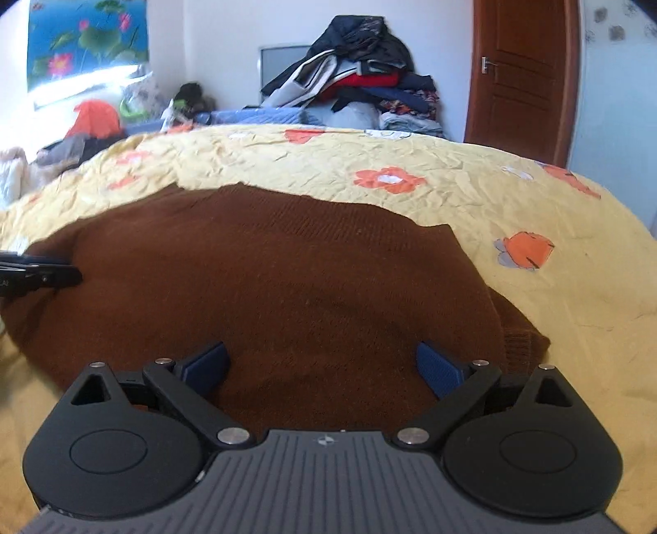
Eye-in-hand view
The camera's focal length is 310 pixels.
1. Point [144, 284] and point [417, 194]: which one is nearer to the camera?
point [144, 284]
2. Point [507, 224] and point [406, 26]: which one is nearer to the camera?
point [507, 224]
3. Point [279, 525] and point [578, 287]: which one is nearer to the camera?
point [279, 525]
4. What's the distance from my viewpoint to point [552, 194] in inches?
14.1
